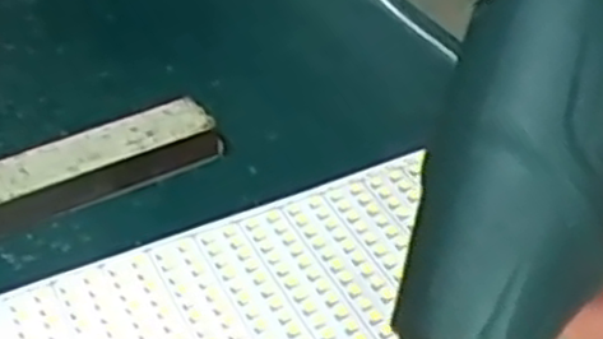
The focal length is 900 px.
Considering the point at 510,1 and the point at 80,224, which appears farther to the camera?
the point at 80,224

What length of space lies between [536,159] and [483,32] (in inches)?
1.24

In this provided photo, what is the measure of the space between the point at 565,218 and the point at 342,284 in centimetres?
15.1

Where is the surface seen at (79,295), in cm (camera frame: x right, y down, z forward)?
(-7.8, 4.4, 31.4)

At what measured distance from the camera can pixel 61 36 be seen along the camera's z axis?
462mm

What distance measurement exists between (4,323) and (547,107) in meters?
0.207

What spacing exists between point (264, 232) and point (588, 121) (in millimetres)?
178

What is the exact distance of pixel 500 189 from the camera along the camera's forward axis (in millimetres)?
179

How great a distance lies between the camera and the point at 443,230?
18.2 cm

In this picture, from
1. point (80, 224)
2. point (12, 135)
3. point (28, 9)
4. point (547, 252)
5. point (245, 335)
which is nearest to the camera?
point (547, 252)

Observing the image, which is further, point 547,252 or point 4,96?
point 4,96

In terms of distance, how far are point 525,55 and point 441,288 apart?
50 millimetres

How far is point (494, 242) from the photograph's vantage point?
0.583 ft

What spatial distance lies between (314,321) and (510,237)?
14.0 centimetres

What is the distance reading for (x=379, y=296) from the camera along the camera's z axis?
1.041 ft

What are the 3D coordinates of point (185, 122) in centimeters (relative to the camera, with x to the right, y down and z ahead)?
(-4.9, -2.0, 37.8)

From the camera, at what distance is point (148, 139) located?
37.0cm

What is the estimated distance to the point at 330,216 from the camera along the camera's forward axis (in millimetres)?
347

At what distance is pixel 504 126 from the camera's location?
18.2 centimetres

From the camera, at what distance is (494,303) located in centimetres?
17.5

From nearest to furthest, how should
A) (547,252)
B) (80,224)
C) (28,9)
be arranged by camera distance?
(547,252), (80,224), (28,9)

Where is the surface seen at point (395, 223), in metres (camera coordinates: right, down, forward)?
(0.035, 0.020, 0.345)

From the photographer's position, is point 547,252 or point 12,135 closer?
point 547,252
